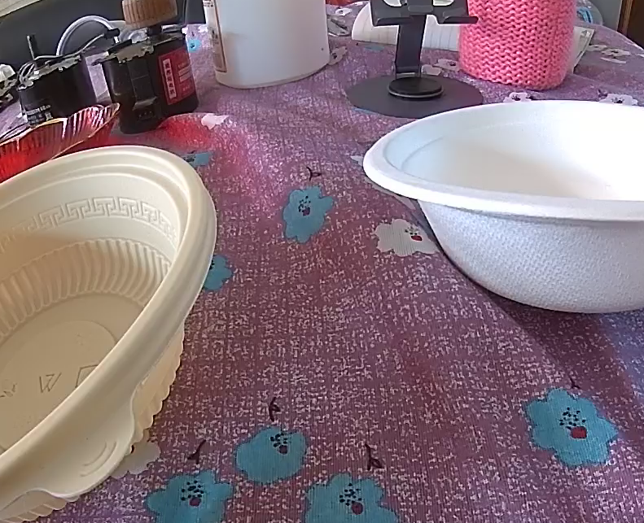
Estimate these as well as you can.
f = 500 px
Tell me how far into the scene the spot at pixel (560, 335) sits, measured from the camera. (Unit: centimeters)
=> ~14.0 cm.
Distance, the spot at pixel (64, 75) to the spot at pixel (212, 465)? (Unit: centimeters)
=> ~33.0 cm.
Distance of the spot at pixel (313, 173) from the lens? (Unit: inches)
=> ~7.7 in.
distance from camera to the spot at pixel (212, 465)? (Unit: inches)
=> ~4.8 in.
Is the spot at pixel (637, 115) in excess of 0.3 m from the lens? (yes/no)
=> No.
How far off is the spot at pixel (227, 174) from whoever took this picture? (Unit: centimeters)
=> ~23.5 cm.
